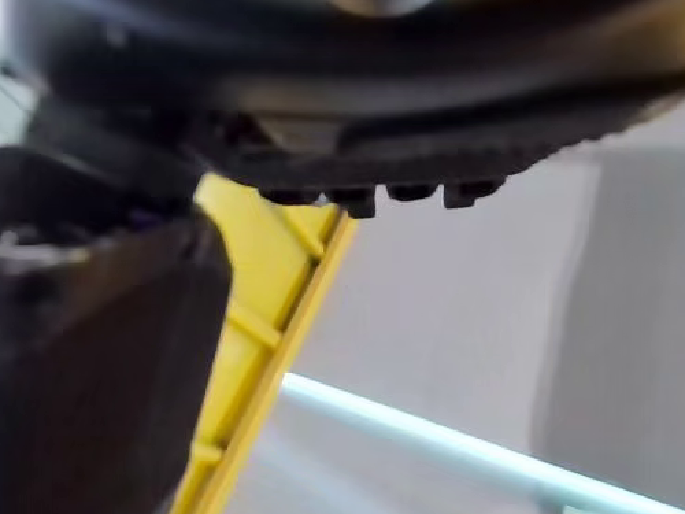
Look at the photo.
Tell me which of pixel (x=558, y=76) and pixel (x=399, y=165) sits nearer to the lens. pixel (x=558, y=76)
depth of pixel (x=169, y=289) about 60 millimeters
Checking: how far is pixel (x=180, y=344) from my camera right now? about 64 millimeters
